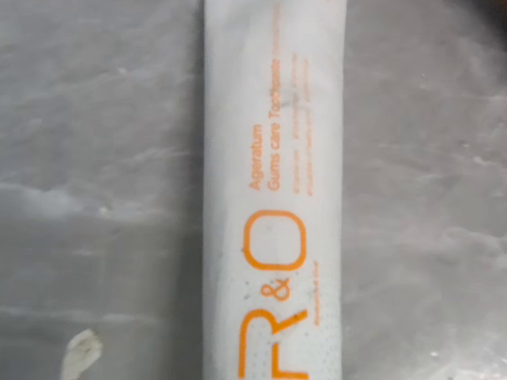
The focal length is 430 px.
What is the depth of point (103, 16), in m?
0.137
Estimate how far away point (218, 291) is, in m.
0.100
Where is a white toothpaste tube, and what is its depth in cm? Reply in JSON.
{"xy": [273, 4], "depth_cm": 12.8}
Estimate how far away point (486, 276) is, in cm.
13.3
